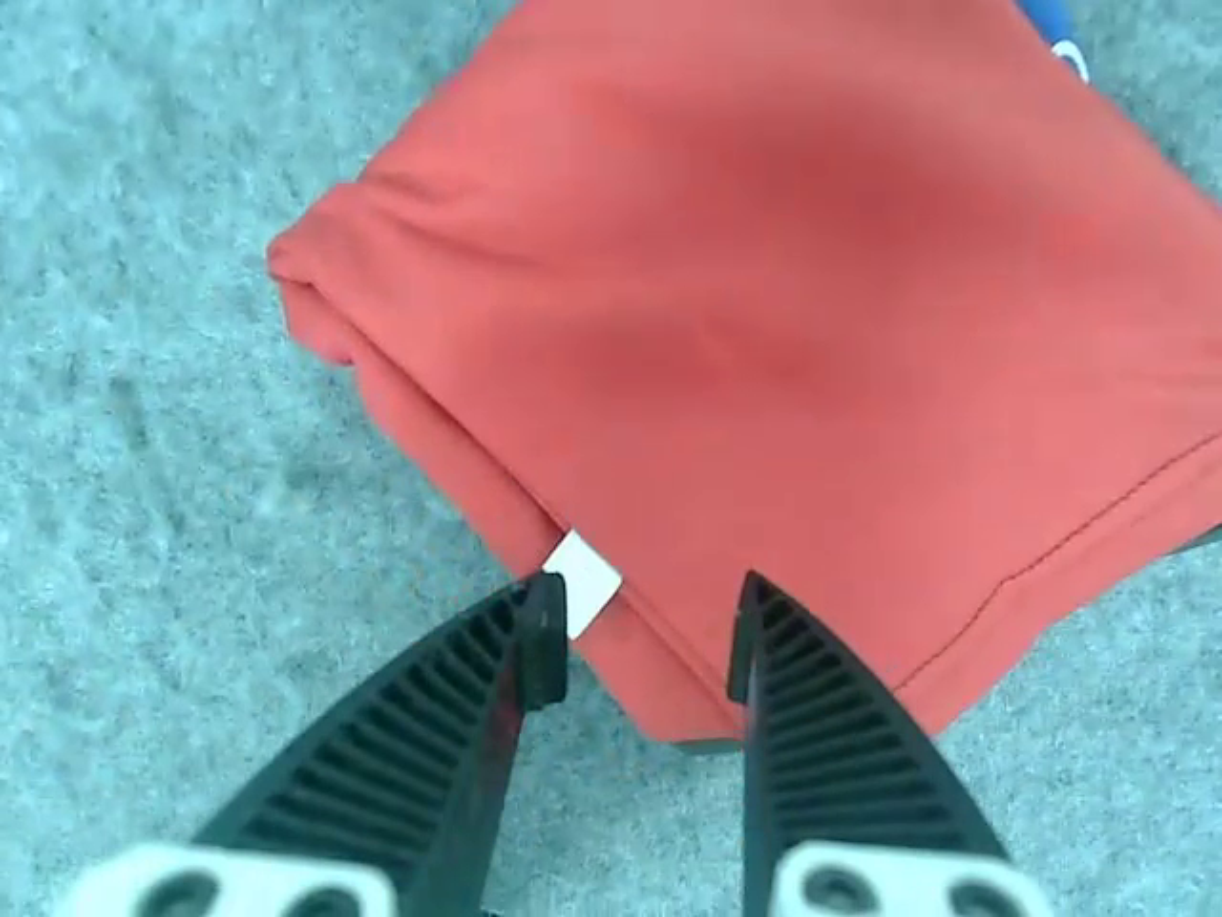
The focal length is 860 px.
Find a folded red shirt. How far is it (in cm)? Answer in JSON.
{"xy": [764, 325], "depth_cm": 15.9}
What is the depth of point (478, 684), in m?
0.107
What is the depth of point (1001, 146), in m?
0.158
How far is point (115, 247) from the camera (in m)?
0.210
